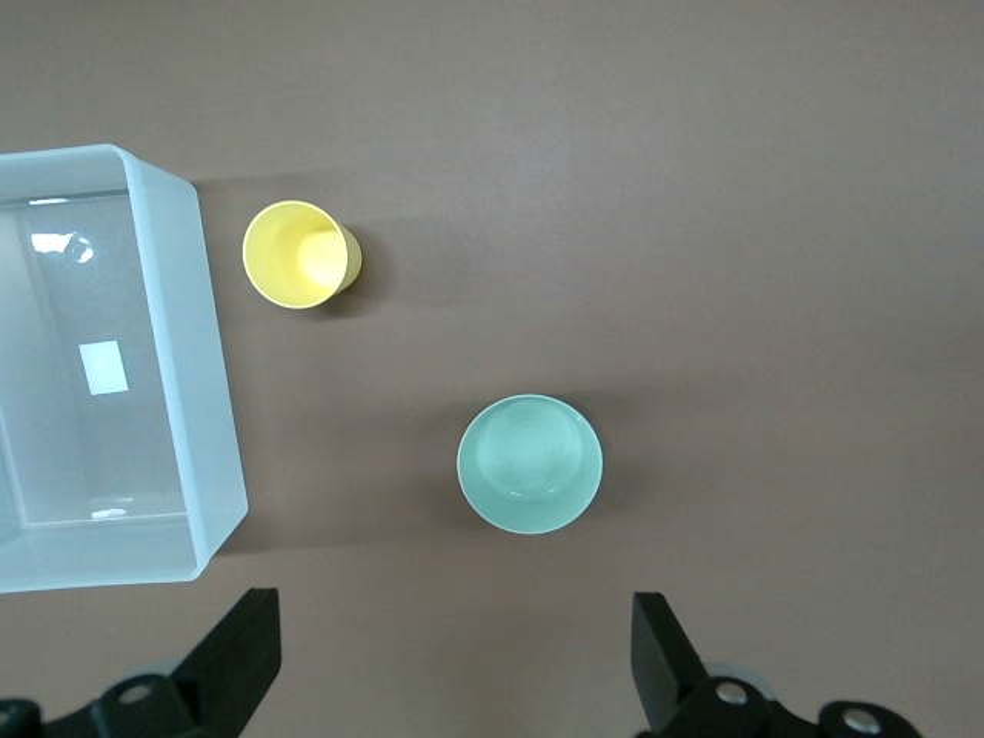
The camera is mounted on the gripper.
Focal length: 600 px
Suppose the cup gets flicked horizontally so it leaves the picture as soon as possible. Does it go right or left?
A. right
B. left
B.
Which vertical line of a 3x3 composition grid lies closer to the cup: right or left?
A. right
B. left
B.
